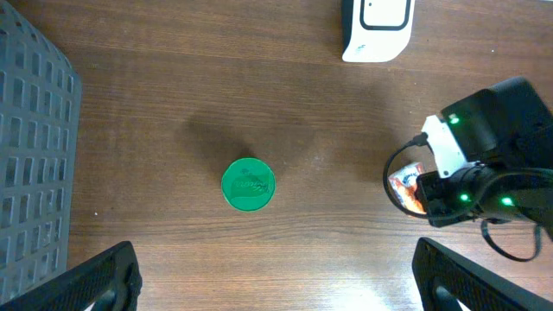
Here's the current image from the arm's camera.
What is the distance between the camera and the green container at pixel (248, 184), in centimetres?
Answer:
34.0 centimetres
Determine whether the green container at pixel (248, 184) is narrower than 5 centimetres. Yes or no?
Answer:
No
